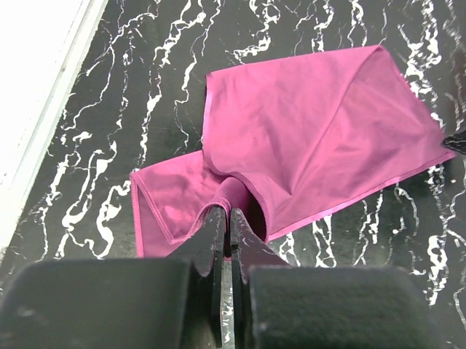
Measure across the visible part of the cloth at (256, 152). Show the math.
Real size ≈ 44.5 cm
Opposite edges: (133, 172), (437, 123)
Apparent size = √((437 − 133)² + (172 − 123)²) = 308 px
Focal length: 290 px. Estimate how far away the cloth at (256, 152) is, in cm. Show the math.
Distance = focal length × real size ÷ apparent size = 290 × 44.5 ÷ 308 = 41.9 cm
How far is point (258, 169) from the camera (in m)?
0.379
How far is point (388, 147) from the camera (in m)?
0.407
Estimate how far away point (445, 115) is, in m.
0.439
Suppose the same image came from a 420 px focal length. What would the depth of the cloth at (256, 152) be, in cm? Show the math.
Distance = focal length × real size ÷ apparent size = 420 × 44.5 ÷ 308 = 60.7 cm
